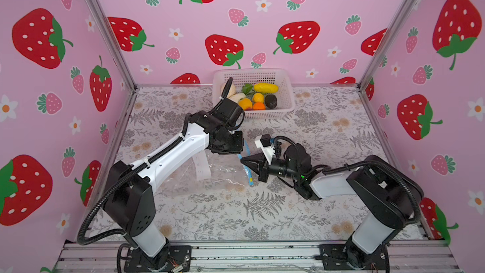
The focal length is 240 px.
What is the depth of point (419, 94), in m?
0.89
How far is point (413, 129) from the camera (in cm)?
92.0
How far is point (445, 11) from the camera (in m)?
0.78
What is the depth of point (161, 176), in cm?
48.7
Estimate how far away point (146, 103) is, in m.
1.17
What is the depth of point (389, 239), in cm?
57.3
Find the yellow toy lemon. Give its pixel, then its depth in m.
(258, 98), 1.133 m
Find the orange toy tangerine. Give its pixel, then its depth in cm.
(258, 105), 111.0 cm
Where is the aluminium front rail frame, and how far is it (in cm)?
(425, 266), 74.2 cm
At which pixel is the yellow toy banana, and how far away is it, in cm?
(263, 88), 116.8 cm
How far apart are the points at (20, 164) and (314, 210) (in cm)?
89.4
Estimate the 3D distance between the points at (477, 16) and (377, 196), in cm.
62.2
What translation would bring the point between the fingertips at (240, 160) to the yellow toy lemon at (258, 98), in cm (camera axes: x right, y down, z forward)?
8.9, -22.7, 30.0
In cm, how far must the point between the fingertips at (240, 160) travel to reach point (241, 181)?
7.5
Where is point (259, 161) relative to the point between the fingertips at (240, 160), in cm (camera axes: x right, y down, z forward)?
5.9, -0.8, -5.3
